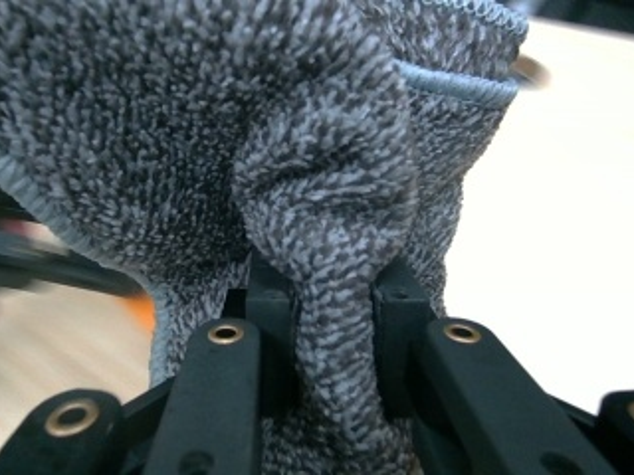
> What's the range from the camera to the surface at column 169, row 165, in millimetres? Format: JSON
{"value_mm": 76}
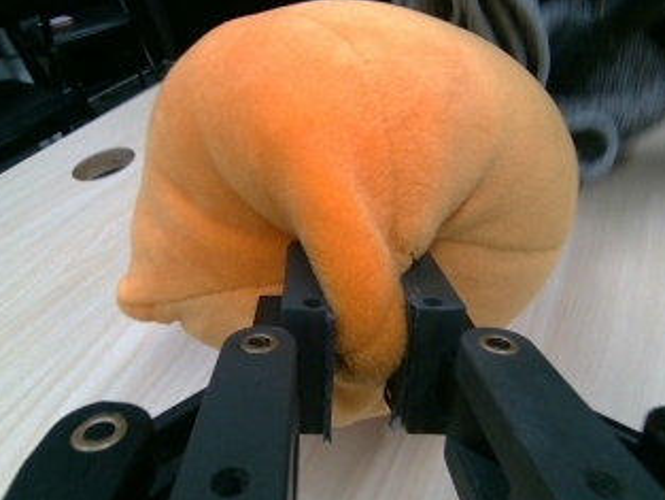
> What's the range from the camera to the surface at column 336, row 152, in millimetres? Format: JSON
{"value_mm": 83}
